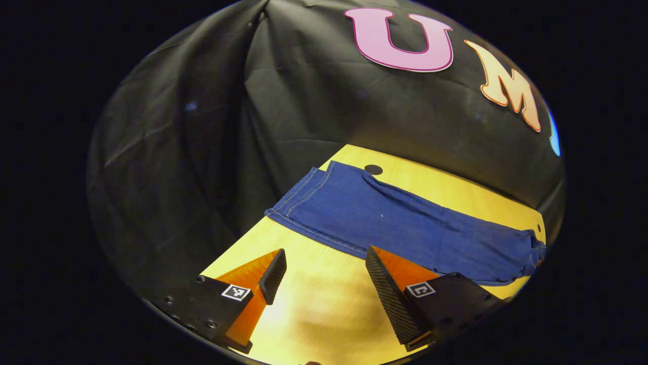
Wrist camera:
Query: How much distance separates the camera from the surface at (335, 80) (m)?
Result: Somewhere near 0.307 m.
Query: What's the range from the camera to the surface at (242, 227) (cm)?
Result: 53.8 cm.
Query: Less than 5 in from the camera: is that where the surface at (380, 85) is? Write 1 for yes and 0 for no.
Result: 0
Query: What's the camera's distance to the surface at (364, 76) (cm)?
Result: About 27.9 cm from the camera.
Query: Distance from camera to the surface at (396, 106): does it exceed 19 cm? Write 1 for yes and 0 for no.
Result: 1
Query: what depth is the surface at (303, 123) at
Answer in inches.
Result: It's 16.0 in away.
